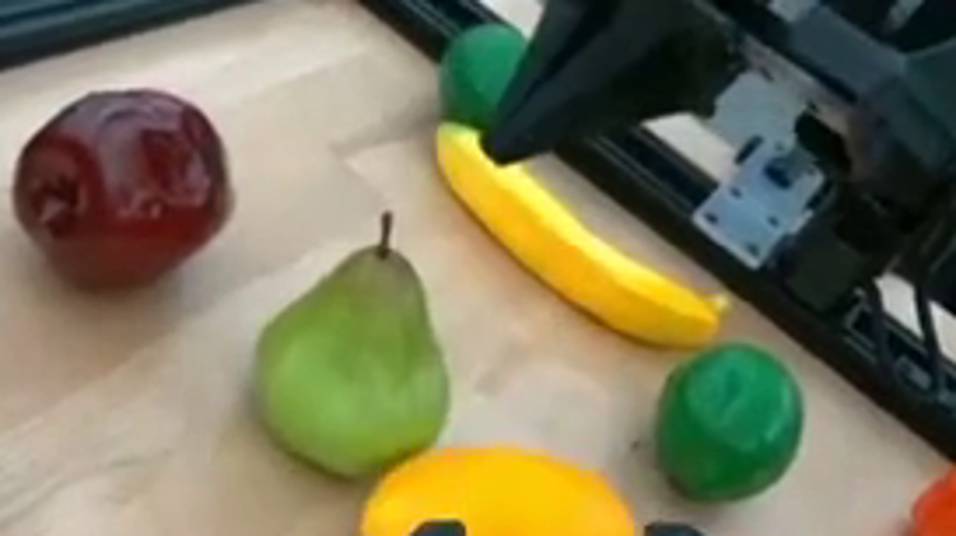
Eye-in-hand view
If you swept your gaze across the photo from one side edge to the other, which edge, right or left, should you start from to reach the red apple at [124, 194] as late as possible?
right
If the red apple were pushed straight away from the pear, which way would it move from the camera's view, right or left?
left
